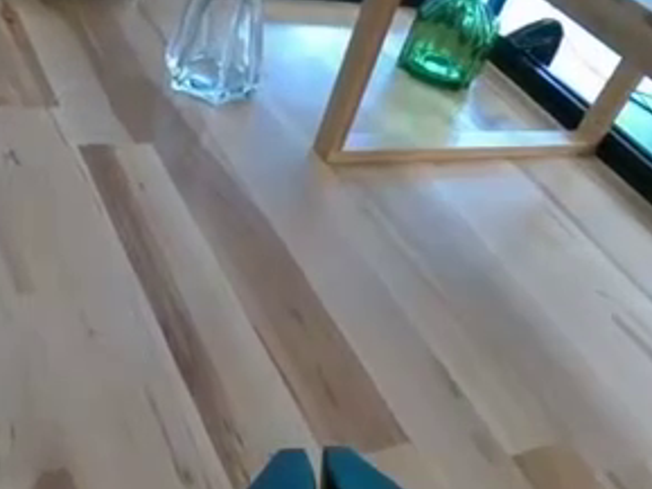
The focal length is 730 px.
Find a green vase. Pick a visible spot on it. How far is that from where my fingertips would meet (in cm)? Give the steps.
Where the fingertips would meet: pixel (317, 479), depth: about 10.9 cm
Green vase: pixel (454, 25), depth: about 57.3 cm
Forward = object depth - fingertip depth = 57.3 - 10.9 = 46.4 cm
Right of the fingertips: about 15.4 cm
Down from the fingertips: about -27.8 cm
Distance = sqrt(forward^2 + right^2 + down^2) = sqrt(46.4^2 + 15.4^2 + (-27.8)^2) = 56.2 cm
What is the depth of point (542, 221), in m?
0.48
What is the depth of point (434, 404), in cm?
34.0
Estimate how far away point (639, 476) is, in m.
0.34
